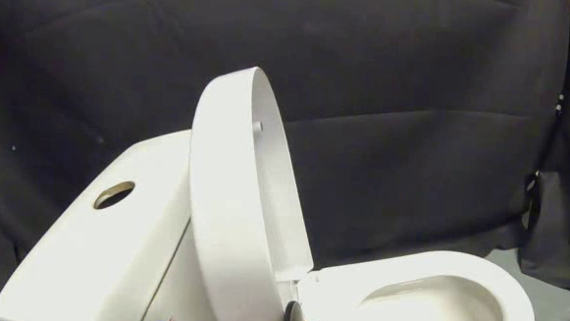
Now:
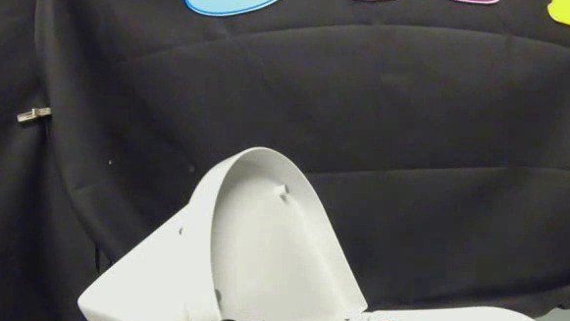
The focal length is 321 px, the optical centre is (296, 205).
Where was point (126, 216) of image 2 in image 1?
[34, 202]
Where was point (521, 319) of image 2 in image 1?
[475, 261]
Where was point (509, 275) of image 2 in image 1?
[444, 220]
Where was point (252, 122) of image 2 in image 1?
[165, 83]
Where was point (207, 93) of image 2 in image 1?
[112, 56]
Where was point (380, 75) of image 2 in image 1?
[299, 23]
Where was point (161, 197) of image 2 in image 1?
[67, 175]
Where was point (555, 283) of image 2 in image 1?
[489, 224]
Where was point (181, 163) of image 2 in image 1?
[89, 135]
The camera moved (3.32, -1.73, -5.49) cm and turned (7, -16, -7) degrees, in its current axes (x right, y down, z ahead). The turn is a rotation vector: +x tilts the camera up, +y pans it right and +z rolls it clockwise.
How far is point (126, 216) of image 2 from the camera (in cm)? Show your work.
In image 1: (34, 202)
Lens distortion: too large to triangulate
Estimated depth ≈ 91.7 cm
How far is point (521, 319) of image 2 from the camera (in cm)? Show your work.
In image 1: (475, 261)
Lens distortion: too large to triangulate
Estimated depth ≈ 45.0 cm
